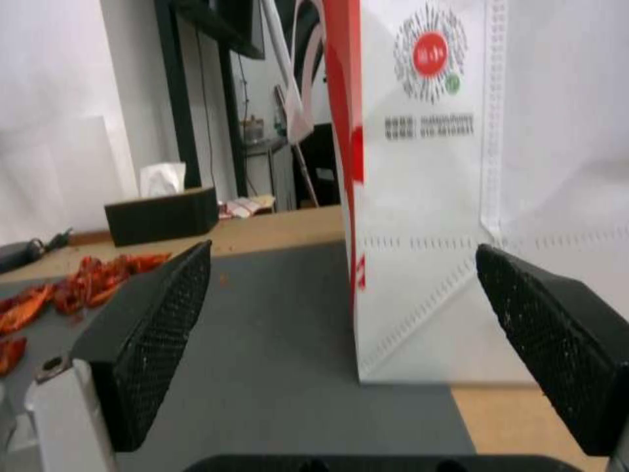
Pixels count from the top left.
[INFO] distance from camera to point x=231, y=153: 1452 mm
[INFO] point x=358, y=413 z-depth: 247 mm
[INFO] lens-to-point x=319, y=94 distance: 2660 mm
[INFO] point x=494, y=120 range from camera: 195 mm
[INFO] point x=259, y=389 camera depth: 285 mm
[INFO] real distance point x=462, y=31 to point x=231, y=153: 1359 mm
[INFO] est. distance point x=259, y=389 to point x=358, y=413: 91 mm
